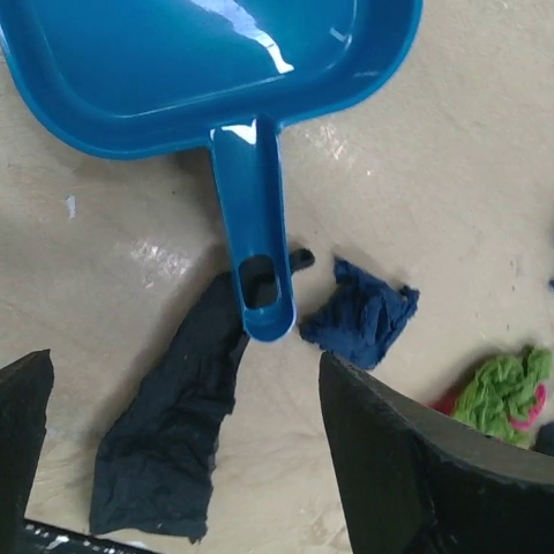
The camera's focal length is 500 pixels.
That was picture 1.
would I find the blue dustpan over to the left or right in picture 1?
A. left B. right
A. left
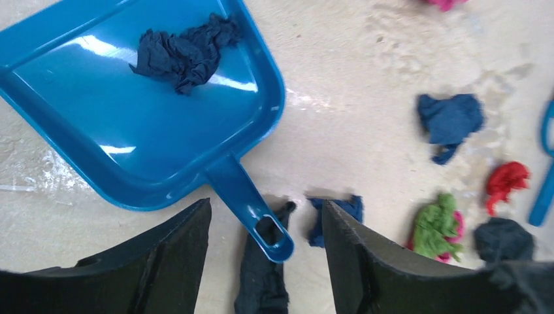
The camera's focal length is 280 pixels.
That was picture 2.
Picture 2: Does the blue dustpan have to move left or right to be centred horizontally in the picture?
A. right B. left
A. right
